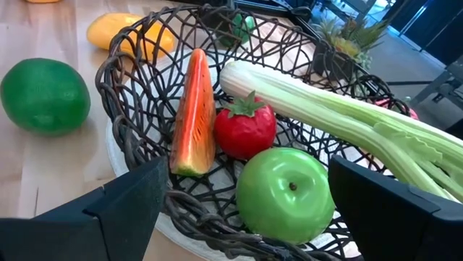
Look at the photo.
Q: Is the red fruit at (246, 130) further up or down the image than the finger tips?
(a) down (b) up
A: b
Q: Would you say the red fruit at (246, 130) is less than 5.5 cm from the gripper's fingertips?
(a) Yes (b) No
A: b
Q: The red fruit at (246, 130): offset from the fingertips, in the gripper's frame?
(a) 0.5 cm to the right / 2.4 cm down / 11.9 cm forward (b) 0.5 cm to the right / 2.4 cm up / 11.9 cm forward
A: a
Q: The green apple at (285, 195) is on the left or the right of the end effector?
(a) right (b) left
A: a
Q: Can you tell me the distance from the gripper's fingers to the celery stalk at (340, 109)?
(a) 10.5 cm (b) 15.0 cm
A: b
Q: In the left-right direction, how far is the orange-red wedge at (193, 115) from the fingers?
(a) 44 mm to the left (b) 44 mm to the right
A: a
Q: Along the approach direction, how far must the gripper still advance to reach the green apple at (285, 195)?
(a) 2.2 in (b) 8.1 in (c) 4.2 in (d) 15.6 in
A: a
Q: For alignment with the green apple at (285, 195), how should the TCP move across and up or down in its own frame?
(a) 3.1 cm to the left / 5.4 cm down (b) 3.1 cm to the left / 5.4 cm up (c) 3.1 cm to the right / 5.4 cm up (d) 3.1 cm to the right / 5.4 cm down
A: d
